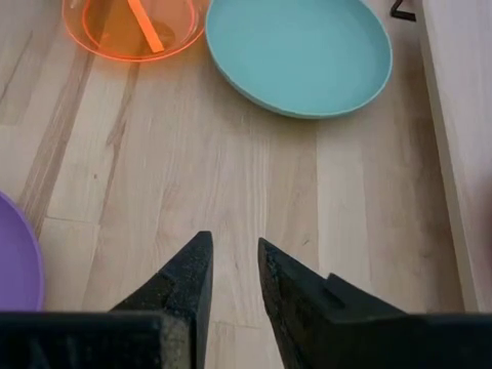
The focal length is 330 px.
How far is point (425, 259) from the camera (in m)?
0.29
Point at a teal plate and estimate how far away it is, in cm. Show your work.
Position in the image: (302, 51)
Edges: (213, 58), (392, 58)
Span in pixels = 392 - 213 = 179 px
Actual span ≈ 18.4 cm
Distance from the camera = focal length × actual span / span in pixels = 330 × 18.4 / 179 = 33.9 cm
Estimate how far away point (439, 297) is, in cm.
28.1
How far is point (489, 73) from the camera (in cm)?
32.3
